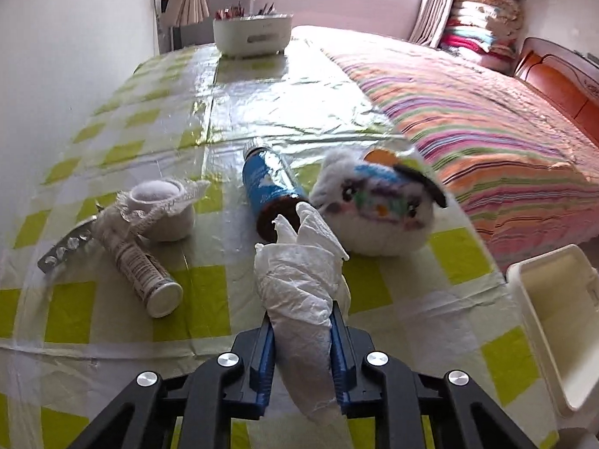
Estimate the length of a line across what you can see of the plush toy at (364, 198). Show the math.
Actual size ~ 9.4 cm
Endpoints: (319, 171), (428, 237)
Apparent size = sqrt((428 - 319)**2 + (237 - 171)**2) = 127 px
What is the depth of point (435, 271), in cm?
19.7
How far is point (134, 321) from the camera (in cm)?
15.4
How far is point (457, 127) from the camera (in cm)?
37.4
